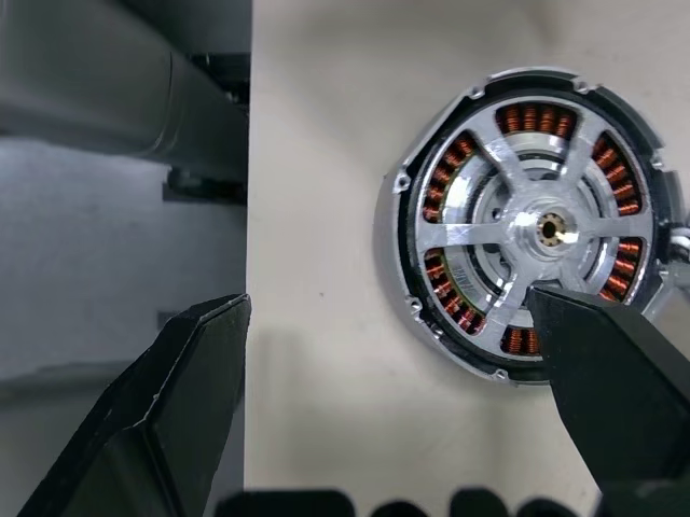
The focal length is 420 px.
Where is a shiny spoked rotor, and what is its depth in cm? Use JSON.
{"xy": [528, 187], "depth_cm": 13.7}
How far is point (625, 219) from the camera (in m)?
0.139
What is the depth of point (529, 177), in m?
0.140
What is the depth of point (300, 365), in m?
0.151
